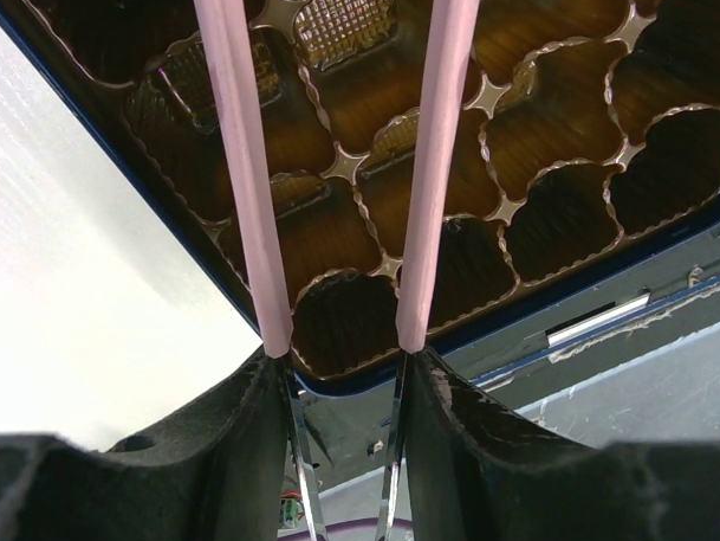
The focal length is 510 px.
pixel [46, 298] or pixel [141, 17] nearer to camera

pixel [141, 17]

Checking: how far is pixel [105, 275] from my camera right now, in millimeters? Number only.

199

What depth would a depth sensor at the camera report for pixel [615, 23], in millimeters? Number only.

137

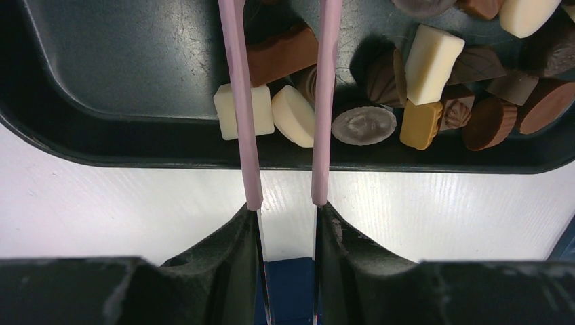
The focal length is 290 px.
pixel [433, 206] or pixel [542, 80] nearer to camera

pixel [542, 80]

Checking: how far is pixel [101, 39] from my camera right now, in millimeters? Number only.

131

What depth would a depth sensor at the camera report for pixel [176, 208], in millimeters? Number only.

204

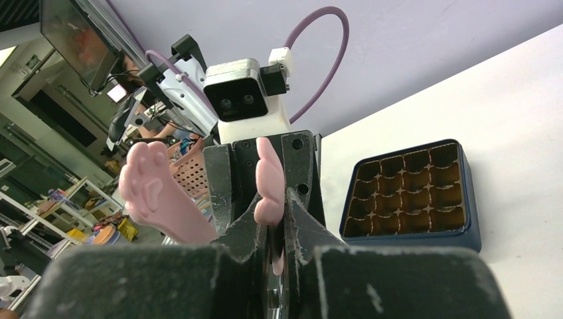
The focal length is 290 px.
pixel [50, 140] or pixel [509, 246] nearer to camera

pixel [509, 246]

Checking: how far is pixel [348, 208] from my camera right now, in millimeters? Number only.

488

What depth would a depth sensor at the camera report for pixel [296, 183], in millimeters? Number only.

197

